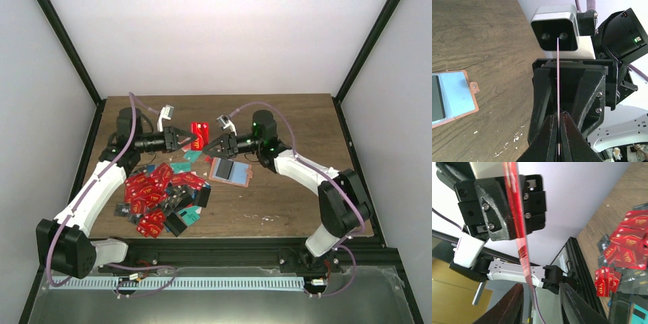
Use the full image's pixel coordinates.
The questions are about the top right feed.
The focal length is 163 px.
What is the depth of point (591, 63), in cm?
18.6
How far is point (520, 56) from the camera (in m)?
0.615
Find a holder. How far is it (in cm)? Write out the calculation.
Pixel: (448, 99)
Opposite edges: (447, 71), (451, 120)
Size in the image = sqrt((451 - 447)^2 + (120 - 71)^2) = 49 px
Physical size ≈ 10.5 cm
Depth = focal length * physical size / size in the image = 163 * 10.5 / 49 = 34.9 cm
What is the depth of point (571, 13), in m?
0.142
